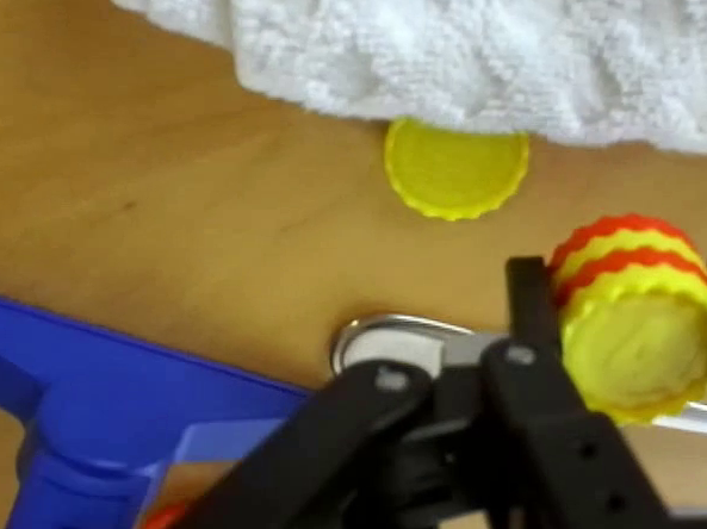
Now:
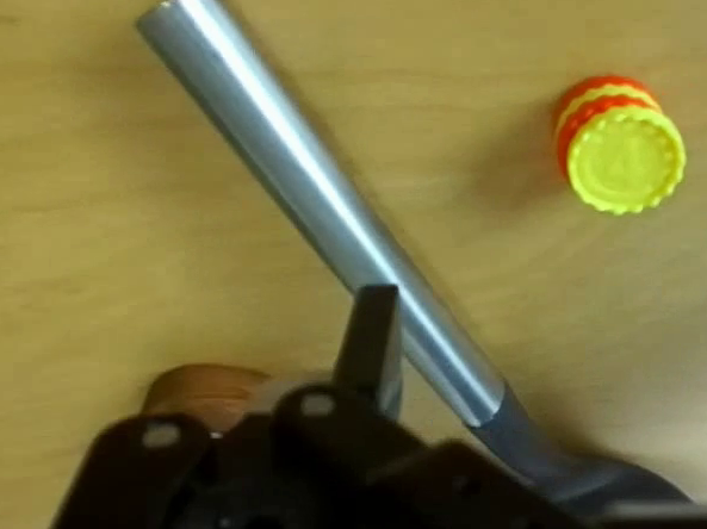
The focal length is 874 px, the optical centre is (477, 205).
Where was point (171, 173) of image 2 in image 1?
out of view
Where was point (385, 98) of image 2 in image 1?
out of view
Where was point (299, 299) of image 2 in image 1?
out of view
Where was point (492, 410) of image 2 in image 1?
out of view
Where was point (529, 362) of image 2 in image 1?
out of view
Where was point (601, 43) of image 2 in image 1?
out of view
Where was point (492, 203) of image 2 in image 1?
out of view
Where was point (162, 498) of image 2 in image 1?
on the gripper
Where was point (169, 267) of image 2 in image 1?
out of view
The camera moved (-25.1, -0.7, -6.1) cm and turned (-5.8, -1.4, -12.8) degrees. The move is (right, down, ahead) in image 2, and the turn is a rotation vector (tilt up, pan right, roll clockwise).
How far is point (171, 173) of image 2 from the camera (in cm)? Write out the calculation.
Match in image 1: out of view, so can't triangulate
Estimated depth ~ 26.9 cm
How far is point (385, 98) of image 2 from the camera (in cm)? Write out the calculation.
Match in image 1: out of view, so can't triangulate
Estimated depth ~ 25.4 cm
